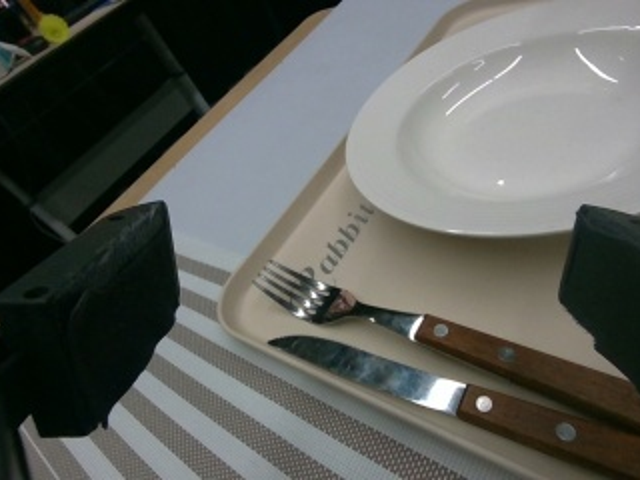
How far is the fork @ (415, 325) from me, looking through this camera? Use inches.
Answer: 7.4 in.
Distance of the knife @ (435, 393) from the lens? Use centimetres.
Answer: 17.2 cm.
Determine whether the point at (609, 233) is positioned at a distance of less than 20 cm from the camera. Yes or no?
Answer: Yes.
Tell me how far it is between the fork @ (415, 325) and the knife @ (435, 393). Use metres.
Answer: 0.030 m.
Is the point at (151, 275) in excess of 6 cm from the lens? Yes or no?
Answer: Yes.
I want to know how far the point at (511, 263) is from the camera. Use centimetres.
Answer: 20.4 cm.
